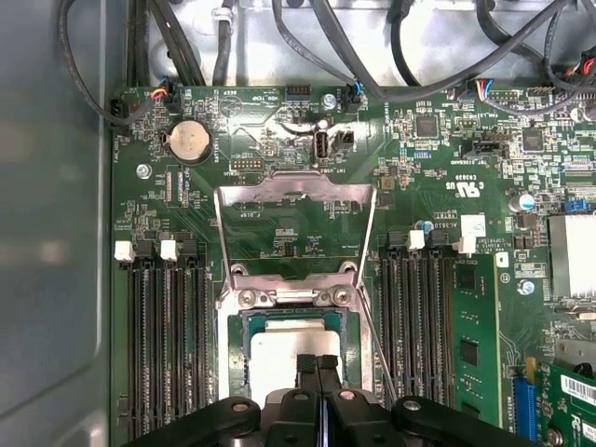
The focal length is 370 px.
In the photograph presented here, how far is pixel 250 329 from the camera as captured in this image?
0.579ft

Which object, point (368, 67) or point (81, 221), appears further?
point (368, 67)

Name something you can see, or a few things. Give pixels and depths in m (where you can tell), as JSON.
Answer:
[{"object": "cover", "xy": [298, 191]}, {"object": "coin battery", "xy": [188, 140], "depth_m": 0.181}]

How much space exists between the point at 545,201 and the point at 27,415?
24.7 cm

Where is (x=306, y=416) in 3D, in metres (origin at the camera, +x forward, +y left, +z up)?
(0.100, -0.003, -0.051)

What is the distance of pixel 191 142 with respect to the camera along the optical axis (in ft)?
0.595

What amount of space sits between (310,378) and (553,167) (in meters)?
0.170

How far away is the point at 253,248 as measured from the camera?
185 millimetres

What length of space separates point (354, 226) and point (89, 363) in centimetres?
13.9

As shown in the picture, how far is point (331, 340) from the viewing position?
17.2 centimetres

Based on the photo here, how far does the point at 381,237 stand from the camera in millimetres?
188

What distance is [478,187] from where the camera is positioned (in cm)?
19.3

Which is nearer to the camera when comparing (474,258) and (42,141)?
(42,141)

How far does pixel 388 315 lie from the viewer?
185 mm

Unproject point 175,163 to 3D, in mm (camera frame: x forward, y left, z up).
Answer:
(187, 61, 32)

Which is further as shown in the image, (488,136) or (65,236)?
(488,136)

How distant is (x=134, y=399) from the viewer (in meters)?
0.176

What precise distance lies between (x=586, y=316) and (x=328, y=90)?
177 mm
